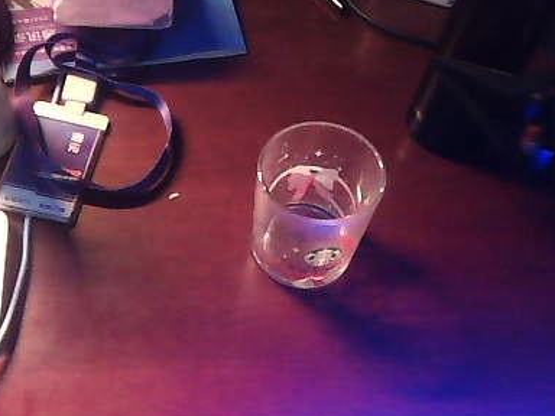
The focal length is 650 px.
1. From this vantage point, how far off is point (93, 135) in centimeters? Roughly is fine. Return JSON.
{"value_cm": 51}
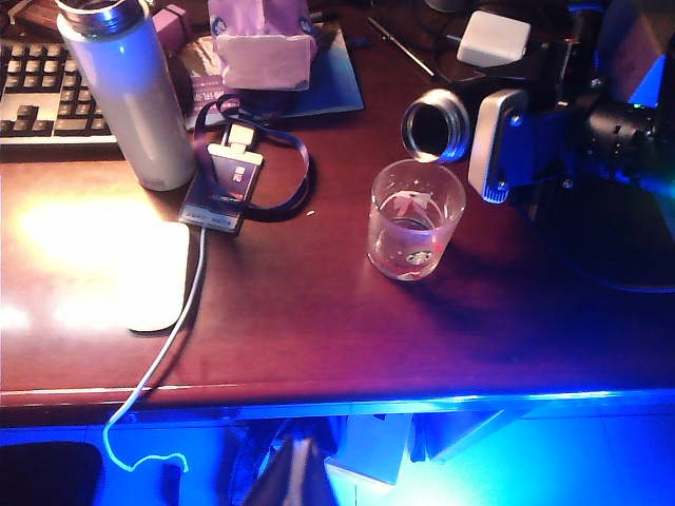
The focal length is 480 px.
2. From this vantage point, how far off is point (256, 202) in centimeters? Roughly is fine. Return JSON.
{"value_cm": 50}
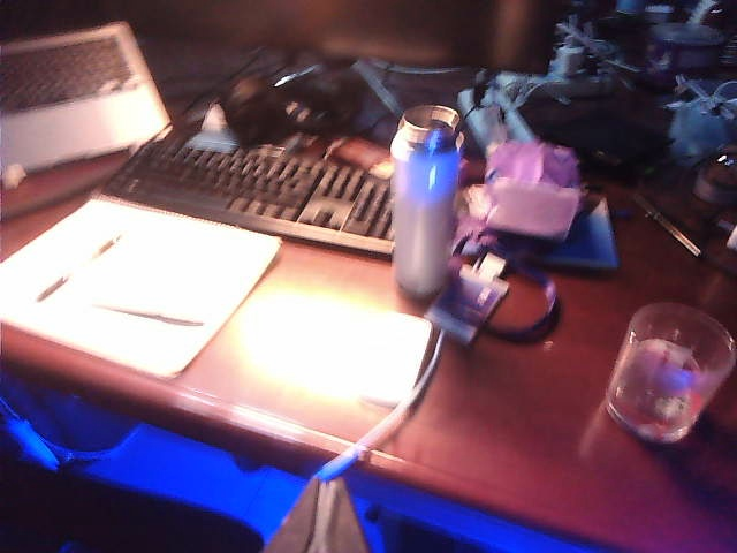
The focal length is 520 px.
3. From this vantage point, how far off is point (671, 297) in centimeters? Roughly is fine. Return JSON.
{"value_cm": 59}
